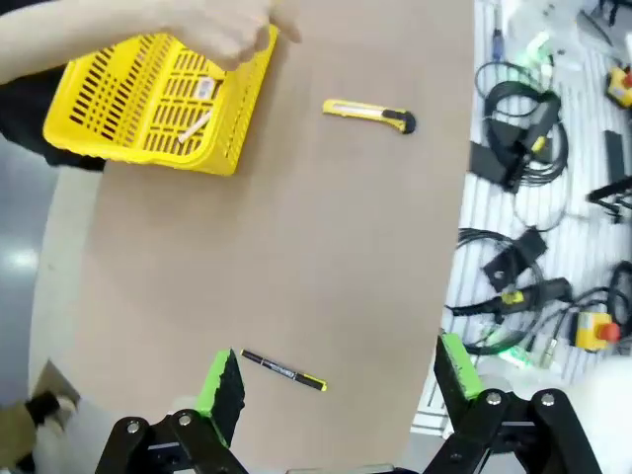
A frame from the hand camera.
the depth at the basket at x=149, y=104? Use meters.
0.538 meters
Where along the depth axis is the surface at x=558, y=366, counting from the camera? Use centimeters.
56.5 centimeters
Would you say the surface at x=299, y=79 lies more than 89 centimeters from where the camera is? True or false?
false
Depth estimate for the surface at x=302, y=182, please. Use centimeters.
52.0 centimeters
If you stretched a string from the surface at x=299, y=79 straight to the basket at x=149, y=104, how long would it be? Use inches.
10.2 inches
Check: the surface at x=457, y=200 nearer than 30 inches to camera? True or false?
true
